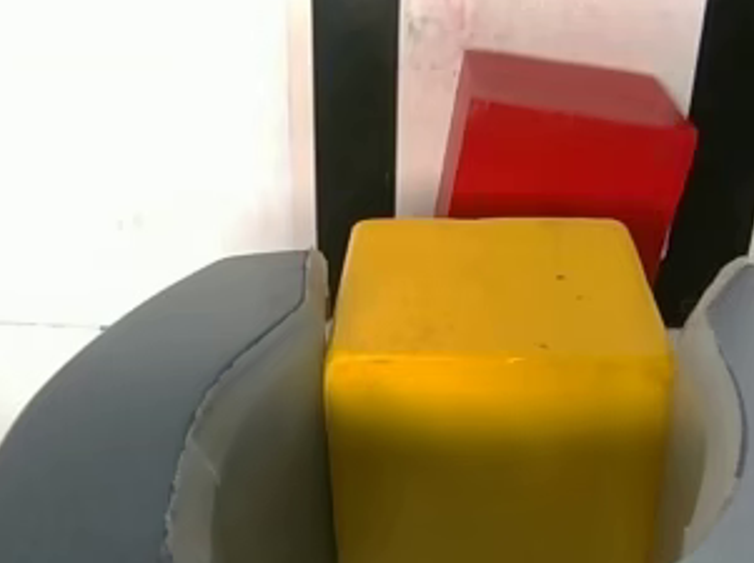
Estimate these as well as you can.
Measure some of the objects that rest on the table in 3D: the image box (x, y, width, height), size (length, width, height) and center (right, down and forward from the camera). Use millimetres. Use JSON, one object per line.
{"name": "red cube", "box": [436, 50, 260, 230], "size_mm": [42, 27, 40], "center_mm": [34, -28, 195]}

